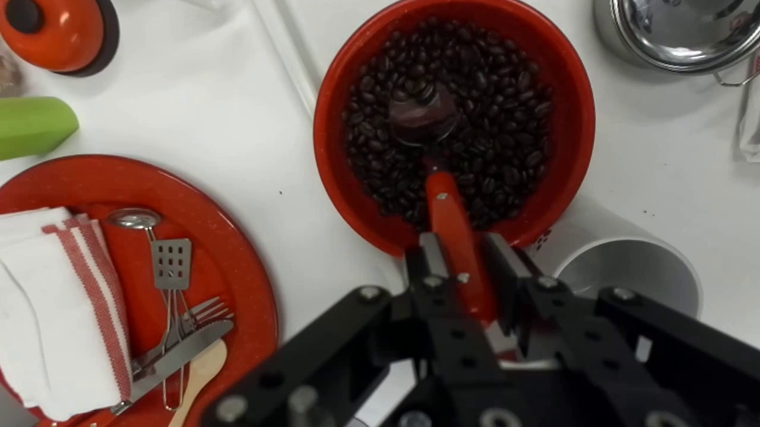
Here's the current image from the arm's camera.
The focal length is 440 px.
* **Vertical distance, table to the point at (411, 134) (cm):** 5
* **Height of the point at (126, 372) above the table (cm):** 3
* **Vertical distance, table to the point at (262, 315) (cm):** 2
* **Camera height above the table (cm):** 32
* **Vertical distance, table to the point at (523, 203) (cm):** 3
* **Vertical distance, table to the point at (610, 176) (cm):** 0
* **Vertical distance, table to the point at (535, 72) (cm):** 4
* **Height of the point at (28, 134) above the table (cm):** 4
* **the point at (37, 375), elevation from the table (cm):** 4
